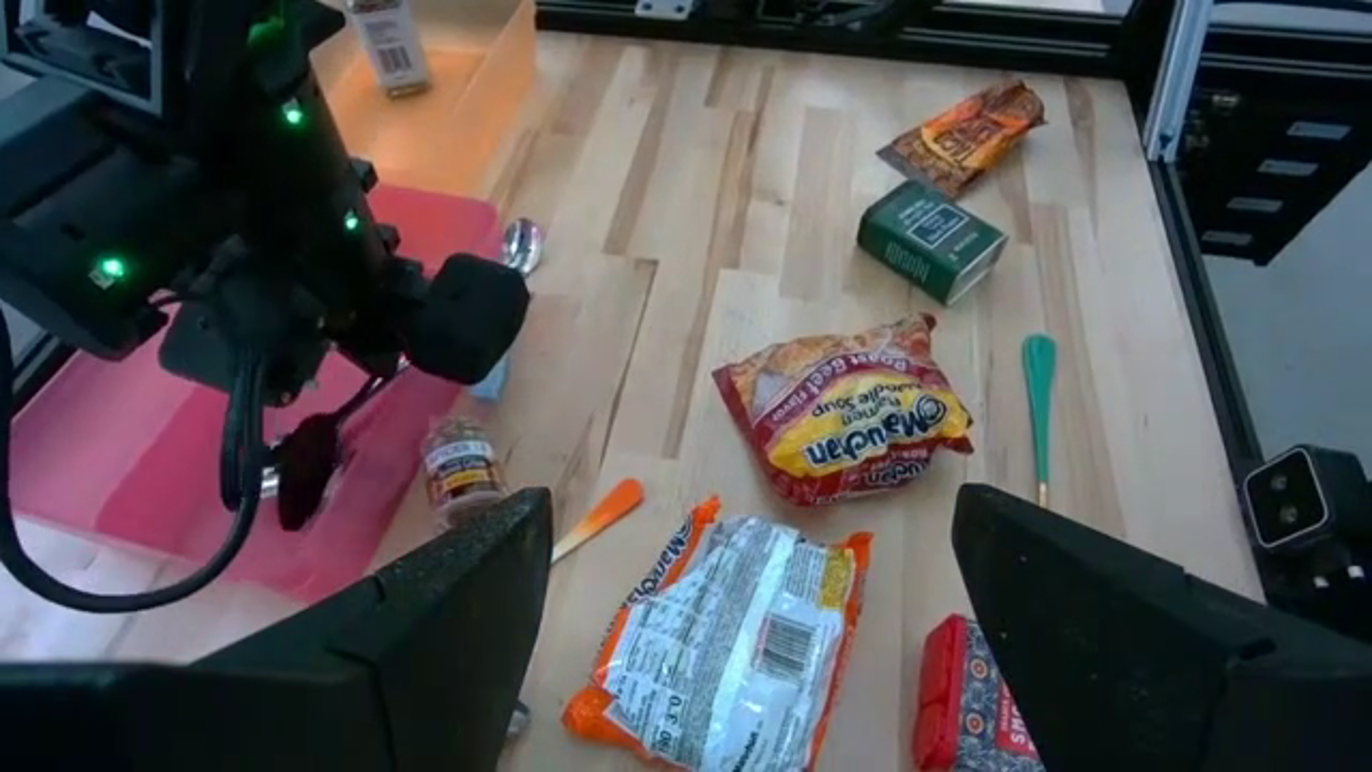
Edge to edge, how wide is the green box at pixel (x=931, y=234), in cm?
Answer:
Roughly 6.3 cm.
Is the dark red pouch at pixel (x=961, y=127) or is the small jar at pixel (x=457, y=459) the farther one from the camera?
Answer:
The dark red pouch, by depth.
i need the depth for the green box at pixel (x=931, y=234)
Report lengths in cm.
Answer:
About 46.4 cm.
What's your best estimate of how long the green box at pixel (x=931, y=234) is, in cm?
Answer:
8.9 cm end to end.
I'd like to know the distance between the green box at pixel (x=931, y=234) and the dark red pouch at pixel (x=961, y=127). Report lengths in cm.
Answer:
The distance is about 14.4 cm.
